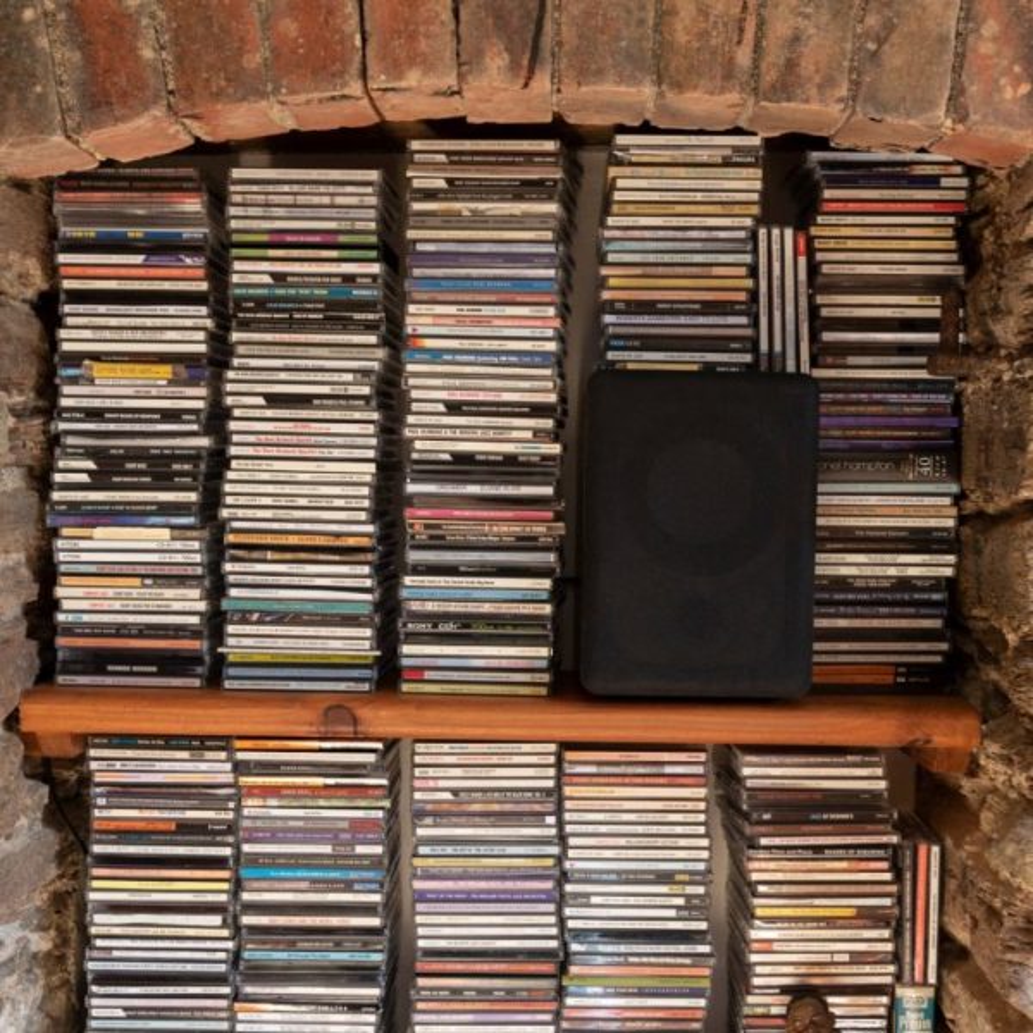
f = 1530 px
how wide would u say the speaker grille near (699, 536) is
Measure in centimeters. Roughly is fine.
18 centimeters.
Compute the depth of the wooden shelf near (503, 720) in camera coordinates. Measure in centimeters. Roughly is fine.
124 centimeters.
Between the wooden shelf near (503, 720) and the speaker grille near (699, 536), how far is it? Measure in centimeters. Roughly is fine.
22 centimeters.
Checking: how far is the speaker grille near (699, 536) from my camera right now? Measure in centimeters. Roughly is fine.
120 centimeters.
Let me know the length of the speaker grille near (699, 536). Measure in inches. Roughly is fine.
10 inches.
